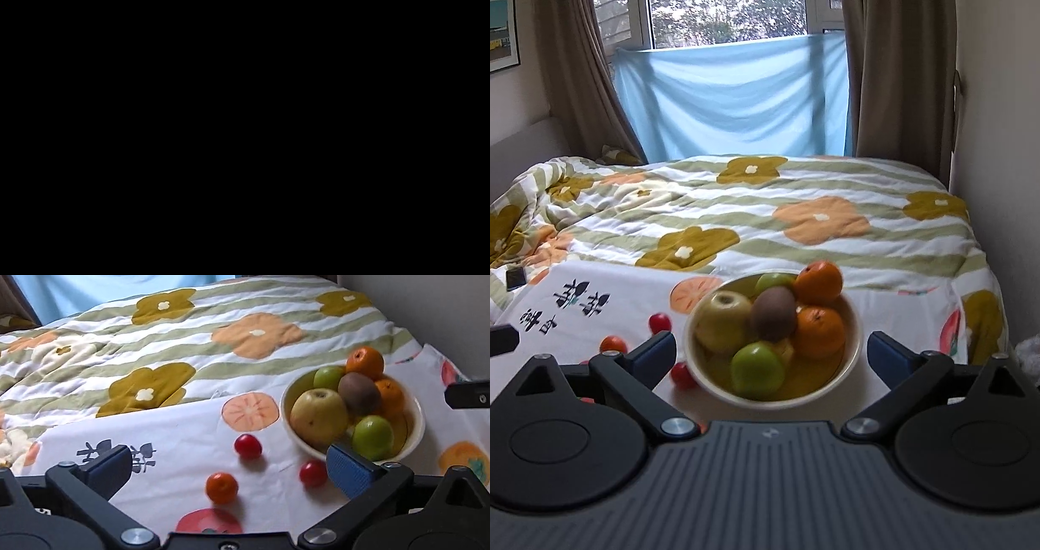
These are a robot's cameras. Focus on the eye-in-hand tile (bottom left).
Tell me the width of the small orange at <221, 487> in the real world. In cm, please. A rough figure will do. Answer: 4 cm
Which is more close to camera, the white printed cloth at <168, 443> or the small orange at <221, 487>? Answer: the small orange
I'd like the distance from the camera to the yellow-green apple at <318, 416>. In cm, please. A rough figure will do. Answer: 34 cm
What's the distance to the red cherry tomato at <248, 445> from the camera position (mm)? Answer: 373 mm
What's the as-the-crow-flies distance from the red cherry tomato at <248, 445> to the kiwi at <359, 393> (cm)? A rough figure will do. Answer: 15 cm
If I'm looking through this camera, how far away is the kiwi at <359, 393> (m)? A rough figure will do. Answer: 0.36 m
